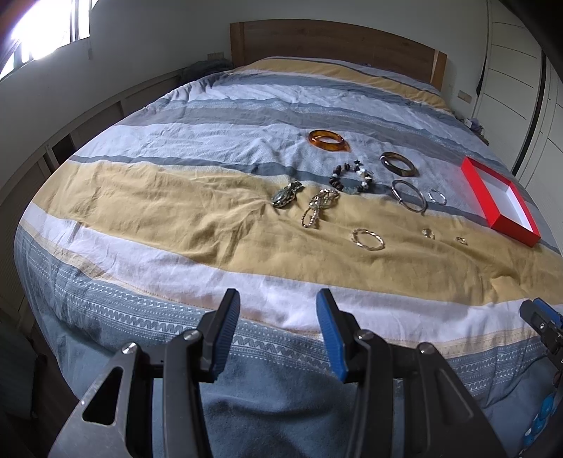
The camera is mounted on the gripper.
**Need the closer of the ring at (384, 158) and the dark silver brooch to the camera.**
dark silver brooch

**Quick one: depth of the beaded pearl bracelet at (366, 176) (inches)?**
12.3

